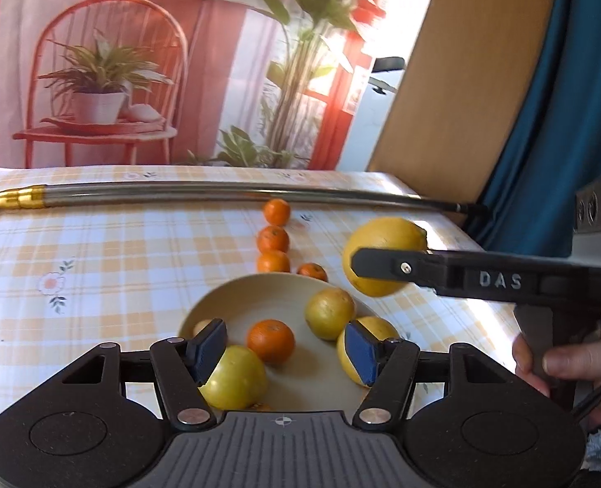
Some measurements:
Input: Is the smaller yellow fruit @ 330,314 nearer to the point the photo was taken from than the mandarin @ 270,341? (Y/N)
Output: N
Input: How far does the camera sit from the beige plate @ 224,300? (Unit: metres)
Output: 0.26 m or so.
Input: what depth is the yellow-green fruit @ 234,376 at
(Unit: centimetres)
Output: Close to 18 cm.
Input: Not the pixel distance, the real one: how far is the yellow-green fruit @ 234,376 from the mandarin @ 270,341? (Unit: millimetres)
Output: Around 49 mm.
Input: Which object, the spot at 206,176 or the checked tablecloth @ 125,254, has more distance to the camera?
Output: The spot at 206,176 is the farther one.
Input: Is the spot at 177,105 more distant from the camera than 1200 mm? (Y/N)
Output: N
